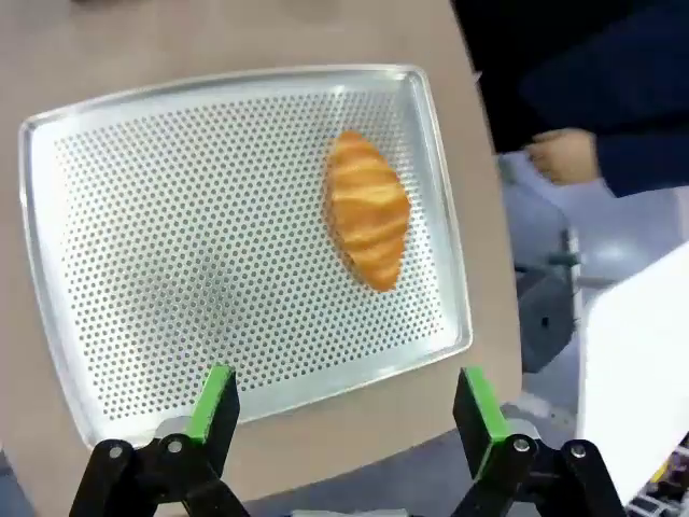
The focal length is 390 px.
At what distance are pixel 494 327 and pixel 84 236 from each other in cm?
43.6

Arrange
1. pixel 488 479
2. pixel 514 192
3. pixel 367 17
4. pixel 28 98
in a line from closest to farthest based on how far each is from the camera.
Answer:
1. pixel 488 479
2. pixel 28 98
3. pixel 367 17
4. pixel 514 192

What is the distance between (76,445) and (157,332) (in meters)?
0.149

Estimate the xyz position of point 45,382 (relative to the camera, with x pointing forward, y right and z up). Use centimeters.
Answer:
(26.9, -27.3, -10.6)

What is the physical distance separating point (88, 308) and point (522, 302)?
1.059 metres

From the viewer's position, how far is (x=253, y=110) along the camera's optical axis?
32.9cm

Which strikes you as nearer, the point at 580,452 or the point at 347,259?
the point at 580,452

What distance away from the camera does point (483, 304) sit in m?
0.423

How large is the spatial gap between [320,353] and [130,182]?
0.230 meters

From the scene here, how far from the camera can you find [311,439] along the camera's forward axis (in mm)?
358

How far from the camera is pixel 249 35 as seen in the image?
325 mm

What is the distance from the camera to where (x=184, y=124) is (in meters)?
0.308

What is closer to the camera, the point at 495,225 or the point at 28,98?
the point at 28,98

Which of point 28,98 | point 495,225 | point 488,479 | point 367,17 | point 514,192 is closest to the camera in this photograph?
point 488,479

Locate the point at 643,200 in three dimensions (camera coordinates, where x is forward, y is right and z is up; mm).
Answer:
(1995, 1945, 426)

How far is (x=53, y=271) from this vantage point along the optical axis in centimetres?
27.0

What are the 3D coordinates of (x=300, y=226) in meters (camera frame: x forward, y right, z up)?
(0.347, -0.040, 0.035)

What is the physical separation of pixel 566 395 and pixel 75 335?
2.137m

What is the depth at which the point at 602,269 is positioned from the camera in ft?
5.978

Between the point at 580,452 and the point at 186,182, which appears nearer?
the point at 580,452

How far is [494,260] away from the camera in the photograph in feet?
1.398

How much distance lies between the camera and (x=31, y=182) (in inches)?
10.19

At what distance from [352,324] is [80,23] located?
411 millimetres
